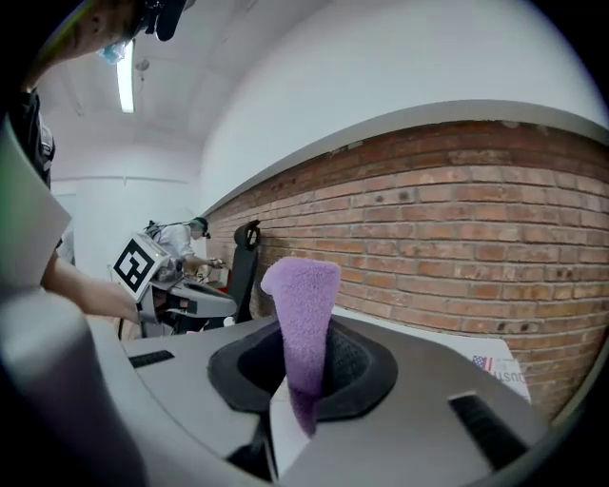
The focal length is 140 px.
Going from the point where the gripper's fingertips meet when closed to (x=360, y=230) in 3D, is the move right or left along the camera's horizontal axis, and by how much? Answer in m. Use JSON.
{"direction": "right", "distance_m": 0.214}

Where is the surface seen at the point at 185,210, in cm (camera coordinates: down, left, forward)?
(-58.6, 229.4, 221.4)

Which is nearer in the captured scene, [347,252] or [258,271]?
[347,252]

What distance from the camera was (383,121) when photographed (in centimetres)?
34.2

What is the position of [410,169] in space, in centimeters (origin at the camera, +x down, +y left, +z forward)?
(-24.5, -35.4, 39.7)

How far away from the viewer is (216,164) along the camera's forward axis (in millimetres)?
1443

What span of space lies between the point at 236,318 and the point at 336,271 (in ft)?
2.580

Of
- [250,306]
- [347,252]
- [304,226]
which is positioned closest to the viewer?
[347,252]

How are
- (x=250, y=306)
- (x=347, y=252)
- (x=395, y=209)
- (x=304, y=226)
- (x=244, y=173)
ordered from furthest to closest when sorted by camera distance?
(x=250, y=306) → (x=244, y=173) → (x=304, y=226) → (x=347, y=252) → (x=395, y=209)

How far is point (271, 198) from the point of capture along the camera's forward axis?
91.5 centimetres

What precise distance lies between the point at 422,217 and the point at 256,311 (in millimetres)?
1274

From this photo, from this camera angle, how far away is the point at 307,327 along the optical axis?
70 millimetres

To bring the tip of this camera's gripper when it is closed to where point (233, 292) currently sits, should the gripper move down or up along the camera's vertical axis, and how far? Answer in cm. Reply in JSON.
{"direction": "down", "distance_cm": 26.9}

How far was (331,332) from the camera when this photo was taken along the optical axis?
7.3 centimetres

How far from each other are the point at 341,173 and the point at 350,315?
595 mm

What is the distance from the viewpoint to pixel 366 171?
19.76 inches

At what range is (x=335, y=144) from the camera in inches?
19.81

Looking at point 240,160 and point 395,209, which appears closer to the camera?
point 395,209

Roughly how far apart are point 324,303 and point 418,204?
501 mm

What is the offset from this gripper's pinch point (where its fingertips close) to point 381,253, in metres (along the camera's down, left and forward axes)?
(-0.010, -0.275, 0.377)

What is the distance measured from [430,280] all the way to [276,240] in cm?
79.1

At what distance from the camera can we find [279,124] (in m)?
0.630

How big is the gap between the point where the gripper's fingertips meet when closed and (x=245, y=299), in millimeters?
661

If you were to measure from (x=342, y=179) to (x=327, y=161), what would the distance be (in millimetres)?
128

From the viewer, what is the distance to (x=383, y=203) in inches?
18.49

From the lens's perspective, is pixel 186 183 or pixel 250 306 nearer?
pixel 250 306

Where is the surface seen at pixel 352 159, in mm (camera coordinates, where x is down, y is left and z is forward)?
(-343, -192, 537)
